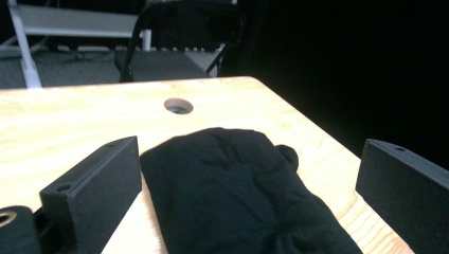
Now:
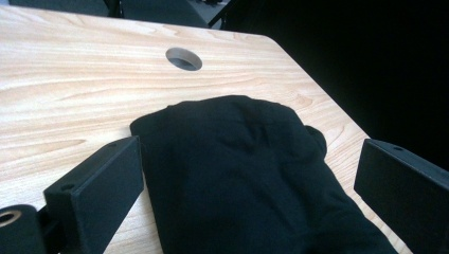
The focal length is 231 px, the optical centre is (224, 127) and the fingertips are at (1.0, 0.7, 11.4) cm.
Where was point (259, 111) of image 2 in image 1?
[230, 137]
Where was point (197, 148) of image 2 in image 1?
[183, 167]
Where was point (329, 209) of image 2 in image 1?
[291, 203]
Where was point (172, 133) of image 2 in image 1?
[165, 159]
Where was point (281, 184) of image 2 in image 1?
[253, 189]
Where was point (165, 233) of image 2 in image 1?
[164, 228]
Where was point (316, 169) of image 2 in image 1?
[281, 176]
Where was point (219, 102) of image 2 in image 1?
[200, 133]
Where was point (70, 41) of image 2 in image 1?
[92, 106]
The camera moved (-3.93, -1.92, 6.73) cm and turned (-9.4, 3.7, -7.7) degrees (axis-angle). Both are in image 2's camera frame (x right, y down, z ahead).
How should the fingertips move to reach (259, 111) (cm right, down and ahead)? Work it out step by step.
Match in image 1: (230, 137)
Lens distortion: small
Without the rotation = (230, 137) rotated by (9.4, -3.7, 7.7) degrees = (216, 99)
Disparity in x = 216 − 259 = -43 px
Pixels from centre = 216 − 224 = -8 px
Depth = (focal length × move right − pixels from centre × move ahead) / disparity = (231 × (-3.93) − (-8) × 6.73) / (-43) = (-907.83 − (-53.84)) / (-43) = -853.99 / (-43) = 19.9 cm
Right of the camera = (x − centre x) × depth / focal length = (259 − 224) × 19.9 / 231 = 3.0 cm
Down from the camera = (y − centre y) × depth / focal length = (111 − 127) × 19.9 / 231 = -1.4 cm
From the fingertips = (right, down, depth) − fingertips = (3.0, -1.4, 19.9) − (1.0, 0.7, 11.4) = (2.0, -2.1, 8.5) cm
Between the fingers? no
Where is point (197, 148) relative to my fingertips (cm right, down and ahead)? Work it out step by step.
Match in image 1: (183, 167)
Lens distortion: small
Without the rotation = (183, 167) rotated by (9.4, -3.7, 7.7) degrees = (166, 122)
Disparity in x = 166 − 197 = -31 px
Pixels from centre = 166 − 224 = -58 px
Depth = (focal length × move right − pixels from centre × move ahead) / disparity = (231 × (-3.93) − (-58) × 6.73) / (-31) = (-907.83 − (-390.34)) / (-31) = -517.49 / (-31) = 16.7 cm
Right of the camera = (x − centre x) × depth / focal length = (197 − 224) × 16.7 / 231 = -2.0 cm
Down from the camera = (y − centre y) × depth / focal length = (148 − 127) × 16.7 / 231 = 1.5 cm
From the fingertips = (right, down, depth) − fingertips = (-2.0, 1.5, 16.7) − (1.0, 0.7, 11.4) = (-3.0, 0.8, 5.3) cm
Between the fingers? no
